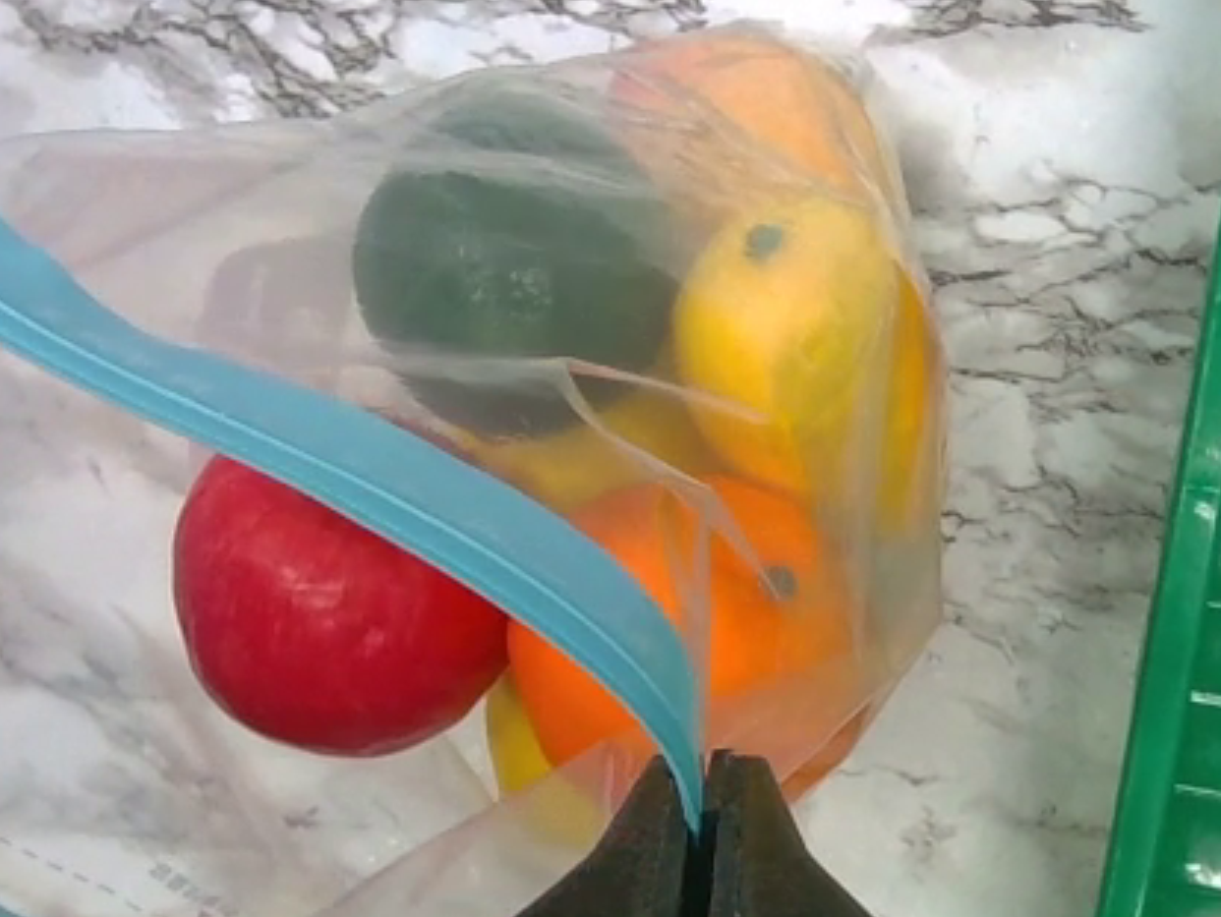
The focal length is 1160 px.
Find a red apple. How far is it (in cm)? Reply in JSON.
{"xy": [334, 641], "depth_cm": 23.1}
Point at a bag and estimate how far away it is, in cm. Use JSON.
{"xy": [145, 700], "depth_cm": 39.2}
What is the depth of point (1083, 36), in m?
0.314
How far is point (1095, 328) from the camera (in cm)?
32.1
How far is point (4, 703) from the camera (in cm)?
40.4
